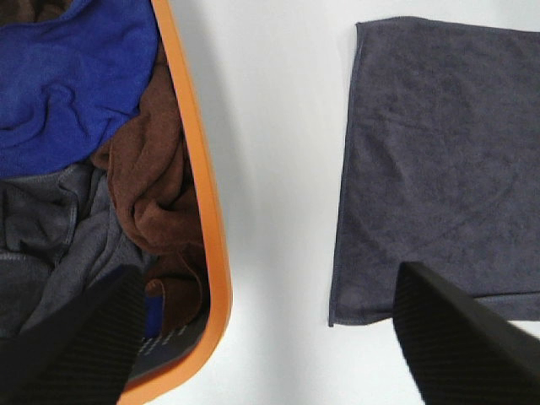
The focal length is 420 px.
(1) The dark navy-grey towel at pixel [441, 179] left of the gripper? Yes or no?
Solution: No
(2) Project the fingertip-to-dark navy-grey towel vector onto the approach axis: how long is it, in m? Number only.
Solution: 0.307
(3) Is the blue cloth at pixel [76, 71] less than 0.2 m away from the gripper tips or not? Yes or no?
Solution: No
